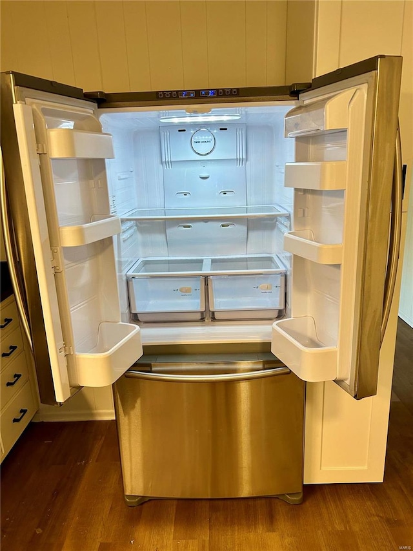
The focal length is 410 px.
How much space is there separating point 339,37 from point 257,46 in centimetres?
62

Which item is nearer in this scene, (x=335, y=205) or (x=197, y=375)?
(x=335, y=205)

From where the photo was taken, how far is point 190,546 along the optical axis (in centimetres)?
152

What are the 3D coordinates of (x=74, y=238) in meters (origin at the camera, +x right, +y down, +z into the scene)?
(-0.35, -0.10, 1.10)

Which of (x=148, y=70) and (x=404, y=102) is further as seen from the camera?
(x=148, y=70)

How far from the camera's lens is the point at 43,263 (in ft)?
3.47

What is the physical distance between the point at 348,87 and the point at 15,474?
2.05 meters

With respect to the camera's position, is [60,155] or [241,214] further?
[241,214]

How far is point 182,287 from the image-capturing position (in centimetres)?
177

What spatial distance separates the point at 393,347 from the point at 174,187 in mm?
1126

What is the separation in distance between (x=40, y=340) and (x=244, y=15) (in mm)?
1600

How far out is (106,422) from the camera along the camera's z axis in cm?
225

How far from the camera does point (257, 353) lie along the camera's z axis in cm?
157

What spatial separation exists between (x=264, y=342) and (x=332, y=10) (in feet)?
3.70

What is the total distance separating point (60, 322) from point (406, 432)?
184cm

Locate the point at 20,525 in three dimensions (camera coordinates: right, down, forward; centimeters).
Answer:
(-73, 98, 162)

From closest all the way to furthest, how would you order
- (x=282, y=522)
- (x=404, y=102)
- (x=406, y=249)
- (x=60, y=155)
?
(x=60, y=155) < (x=404, y=102) < (x=282, y=522) < (x=406, y=249)

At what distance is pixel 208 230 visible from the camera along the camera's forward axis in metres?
1.88

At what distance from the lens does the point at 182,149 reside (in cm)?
178

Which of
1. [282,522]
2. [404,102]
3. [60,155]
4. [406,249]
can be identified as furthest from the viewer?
[406,249]

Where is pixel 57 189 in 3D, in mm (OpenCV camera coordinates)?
(-423, -244, 1171)

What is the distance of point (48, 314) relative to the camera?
1.09 meters

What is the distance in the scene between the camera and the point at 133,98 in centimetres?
136
